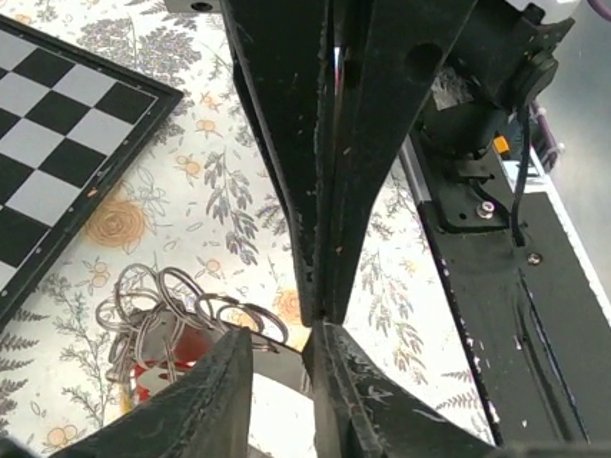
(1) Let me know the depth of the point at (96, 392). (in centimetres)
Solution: Approximately 36.2 centimetres
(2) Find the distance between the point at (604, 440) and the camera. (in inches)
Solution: Approximately 16.1 inches
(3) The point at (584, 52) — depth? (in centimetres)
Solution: Approximately 67.5 centimetres
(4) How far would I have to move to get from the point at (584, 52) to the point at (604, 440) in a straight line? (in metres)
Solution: Approximately 0.436 metres
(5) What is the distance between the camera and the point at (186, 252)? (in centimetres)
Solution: Approximately 43.2 centimetres
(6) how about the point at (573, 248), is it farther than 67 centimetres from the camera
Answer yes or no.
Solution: No
